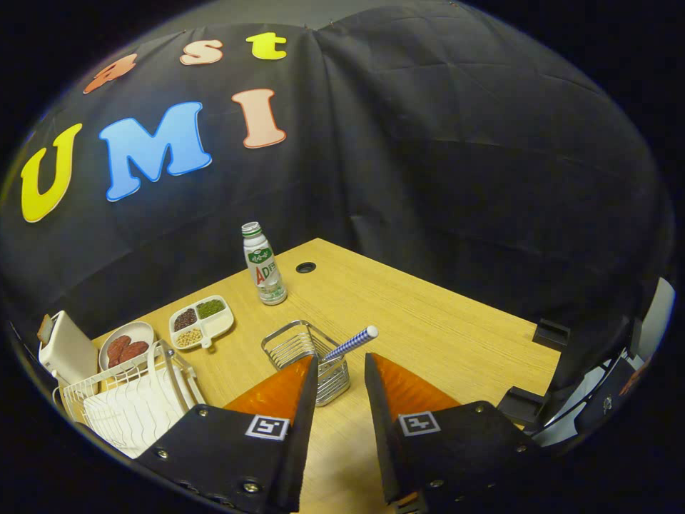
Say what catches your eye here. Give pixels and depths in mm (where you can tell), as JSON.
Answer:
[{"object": "white bottle", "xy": [264, 265], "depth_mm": 443}, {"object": "white plate", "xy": [116, 361]}, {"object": "small metal wire basket", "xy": [295, 344]}, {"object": "white box-like appliance", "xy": [66, 350]}, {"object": "white wire dish rack", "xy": [80, 391]}, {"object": "blue-and-white checked handle", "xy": [354, 343]}]

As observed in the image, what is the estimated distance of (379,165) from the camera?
0.802 metres

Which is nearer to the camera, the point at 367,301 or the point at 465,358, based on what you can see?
the point at 465,358

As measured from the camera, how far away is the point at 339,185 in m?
0.934

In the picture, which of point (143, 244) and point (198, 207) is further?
point (198, 207)

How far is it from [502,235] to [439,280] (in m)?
0.330

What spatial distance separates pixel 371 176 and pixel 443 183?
28.2 cm

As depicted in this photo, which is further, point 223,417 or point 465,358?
point 465,358

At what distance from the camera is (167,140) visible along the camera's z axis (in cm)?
47.0

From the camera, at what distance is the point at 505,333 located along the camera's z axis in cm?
31.1

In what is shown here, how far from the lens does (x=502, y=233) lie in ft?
1.978

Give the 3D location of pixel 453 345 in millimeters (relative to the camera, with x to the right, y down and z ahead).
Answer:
(179, 160, 320)

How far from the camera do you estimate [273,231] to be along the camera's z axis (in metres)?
0.836

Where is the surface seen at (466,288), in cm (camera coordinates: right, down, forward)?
(46.1, 13.1, 77.6)

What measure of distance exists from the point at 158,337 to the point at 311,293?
41.1 cm

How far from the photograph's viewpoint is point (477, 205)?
2.053ft

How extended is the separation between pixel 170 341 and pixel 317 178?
2.697 feet

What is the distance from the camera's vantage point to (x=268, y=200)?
789mm
